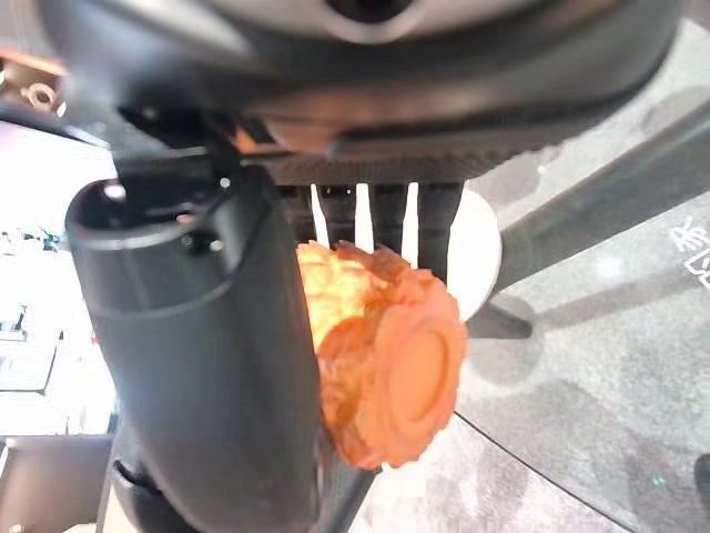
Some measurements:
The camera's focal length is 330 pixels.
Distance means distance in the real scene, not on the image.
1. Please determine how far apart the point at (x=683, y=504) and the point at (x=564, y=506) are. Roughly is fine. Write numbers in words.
Seventeen centimetres.
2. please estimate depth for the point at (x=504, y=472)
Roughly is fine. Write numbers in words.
Sixty-six centimetres.
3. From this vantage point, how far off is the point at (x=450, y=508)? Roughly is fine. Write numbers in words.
Seventy-six centimetres.
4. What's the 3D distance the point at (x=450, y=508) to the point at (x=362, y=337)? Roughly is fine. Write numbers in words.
Eighty-six centimetres.
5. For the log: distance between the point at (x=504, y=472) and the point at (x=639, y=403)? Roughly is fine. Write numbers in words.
Twenty-eight centimetres.
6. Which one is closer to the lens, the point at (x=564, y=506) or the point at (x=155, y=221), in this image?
The point at (x=155, y=221).
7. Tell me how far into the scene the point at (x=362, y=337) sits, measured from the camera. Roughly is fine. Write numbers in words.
Ten centimetres.
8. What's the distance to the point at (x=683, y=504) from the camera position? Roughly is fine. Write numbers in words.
Forty-four centimetres.
